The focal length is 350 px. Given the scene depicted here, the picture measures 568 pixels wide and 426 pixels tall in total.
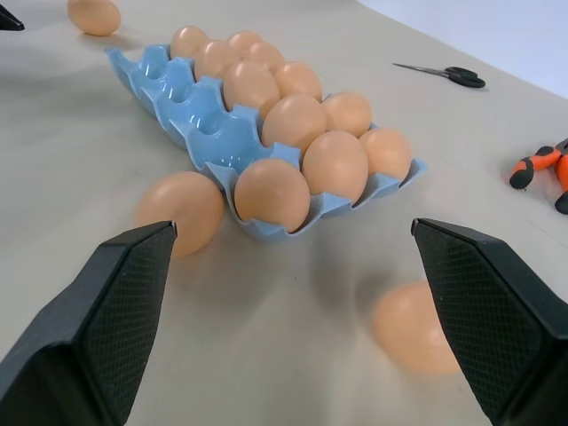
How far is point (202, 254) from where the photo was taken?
192 millimetres

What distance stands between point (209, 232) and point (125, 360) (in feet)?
0.363

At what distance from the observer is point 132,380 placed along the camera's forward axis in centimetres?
7.2

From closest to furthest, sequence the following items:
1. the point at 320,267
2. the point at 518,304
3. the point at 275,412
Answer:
the point at 518,304 → the point at 275,412 → the point at 320,267

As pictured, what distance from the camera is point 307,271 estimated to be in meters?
0.194

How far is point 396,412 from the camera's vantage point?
145mm

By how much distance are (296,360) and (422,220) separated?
3.59 inches

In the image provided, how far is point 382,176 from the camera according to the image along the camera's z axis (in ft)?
0.743

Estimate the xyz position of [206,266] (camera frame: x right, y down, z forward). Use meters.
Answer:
(-0.039, 0.029, 0.187)

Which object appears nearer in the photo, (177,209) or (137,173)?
(177,209)

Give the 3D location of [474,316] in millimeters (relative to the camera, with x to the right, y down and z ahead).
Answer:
(41, 22, 73)

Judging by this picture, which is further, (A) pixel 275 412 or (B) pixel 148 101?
(B) pixel 148 101

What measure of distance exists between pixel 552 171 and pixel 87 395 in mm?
390

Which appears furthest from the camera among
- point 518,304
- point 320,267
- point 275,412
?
point 320,267

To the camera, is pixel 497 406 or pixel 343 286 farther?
pixel 343 286

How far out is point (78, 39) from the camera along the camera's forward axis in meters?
0.351

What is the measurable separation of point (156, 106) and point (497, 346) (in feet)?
0.767

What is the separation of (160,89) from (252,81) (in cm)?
6.9

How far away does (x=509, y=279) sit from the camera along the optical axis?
0.213 ft

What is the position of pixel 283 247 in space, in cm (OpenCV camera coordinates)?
(0.2, 2.0, 20.4)

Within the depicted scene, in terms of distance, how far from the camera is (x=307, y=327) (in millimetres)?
170

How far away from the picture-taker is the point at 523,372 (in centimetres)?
6.0

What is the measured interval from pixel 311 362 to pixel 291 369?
0.010 meters
